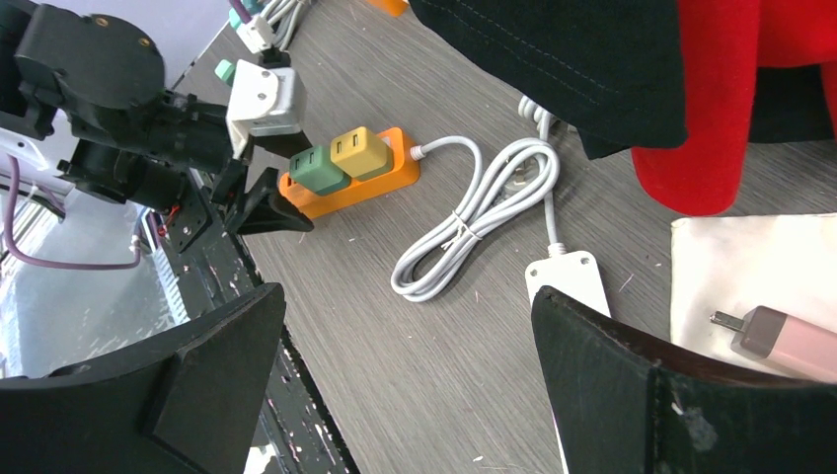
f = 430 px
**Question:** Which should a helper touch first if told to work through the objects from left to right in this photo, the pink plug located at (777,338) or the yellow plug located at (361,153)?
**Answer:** the yellow plug

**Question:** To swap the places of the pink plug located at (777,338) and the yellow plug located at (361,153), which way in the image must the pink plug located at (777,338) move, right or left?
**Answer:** left

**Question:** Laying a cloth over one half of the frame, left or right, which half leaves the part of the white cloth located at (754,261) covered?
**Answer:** right

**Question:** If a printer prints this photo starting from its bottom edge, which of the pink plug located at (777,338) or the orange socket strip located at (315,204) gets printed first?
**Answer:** the pink plug

